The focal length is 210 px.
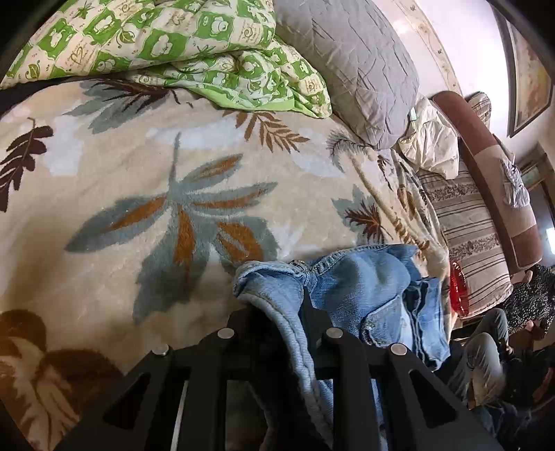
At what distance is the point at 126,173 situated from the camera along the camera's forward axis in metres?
0.122

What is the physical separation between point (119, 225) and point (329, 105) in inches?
17.62

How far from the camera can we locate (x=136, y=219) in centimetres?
11.7

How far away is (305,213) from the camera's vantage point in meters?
0.218

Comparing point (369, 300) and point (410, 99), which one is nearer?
point (369, 300)

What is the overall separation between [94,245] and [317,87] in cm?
42.3

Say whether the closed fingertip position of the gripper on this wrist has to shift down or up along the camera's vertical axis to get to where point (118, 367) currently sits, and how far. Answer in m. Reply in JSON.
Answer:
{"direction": "down", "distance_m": 0.032}

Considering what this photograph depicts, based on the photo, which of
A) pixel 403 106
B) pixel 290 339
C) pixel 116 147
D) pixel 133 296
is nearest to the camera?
pixel 290 339

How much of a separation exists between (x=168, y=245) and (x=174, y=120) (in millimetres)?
126

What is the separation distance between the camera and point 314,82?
12.60 inches

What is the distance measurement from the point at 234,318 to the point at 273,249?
3.47 inches

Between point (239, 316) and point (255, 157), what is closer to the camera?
point (239, 316)

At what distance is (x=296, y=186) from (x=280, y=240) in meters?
0.077

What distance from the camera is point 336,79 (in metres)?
0.324

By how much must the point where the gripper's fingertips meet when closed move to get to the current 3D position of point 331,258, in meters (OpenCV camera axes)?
(0.043, -0.020, 0.030)

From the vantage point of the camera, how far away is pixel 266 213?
0.185m

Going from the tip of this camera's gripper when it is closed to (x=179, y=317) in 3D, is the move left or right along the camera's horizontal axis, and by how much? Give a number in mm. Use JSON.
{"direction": "left", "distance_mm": 56}

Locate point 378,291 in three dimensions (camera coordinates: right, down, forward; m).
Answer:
(0.082, 0.042, 0.152)

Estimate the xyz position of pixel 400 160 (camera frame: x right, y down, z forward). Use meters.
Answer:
(0.495, -0.313, 0.703)

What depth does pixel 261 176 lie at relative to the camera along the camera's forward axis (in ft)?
0.660

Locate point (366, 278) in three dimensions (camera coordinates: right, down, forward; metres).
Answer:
(0.070, 0.031, 0.153)

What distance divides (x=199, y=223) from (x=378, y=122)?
462mm

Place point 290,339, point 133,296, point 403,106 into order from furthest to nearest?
point 403,106 > point 133,296 > point 290,339

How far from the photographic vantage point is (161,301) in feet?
0.352

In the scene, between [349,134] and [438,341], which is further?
[349,134]

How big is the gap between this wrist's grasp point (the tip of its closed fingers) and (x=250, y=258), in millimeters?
38

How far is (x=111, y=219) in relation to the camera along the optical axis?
105mm
